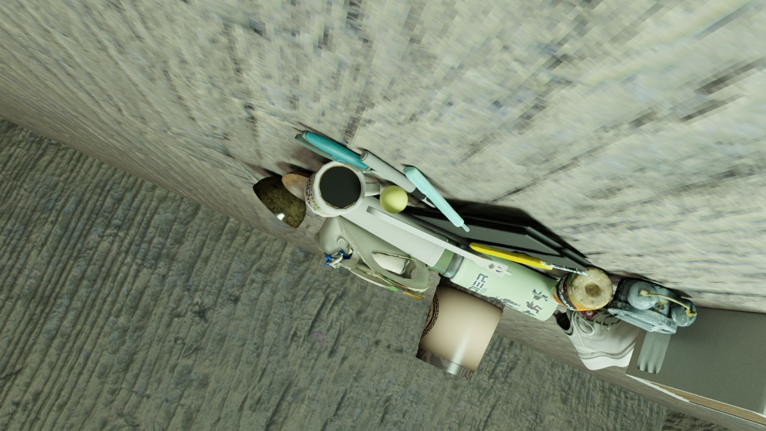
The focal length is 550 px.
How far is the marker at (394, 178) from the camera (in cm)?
71.7
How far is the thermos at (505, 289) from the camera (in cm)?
94.9
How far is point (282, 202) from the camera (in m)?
1.068
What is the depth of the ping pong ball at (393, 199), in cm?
78.4
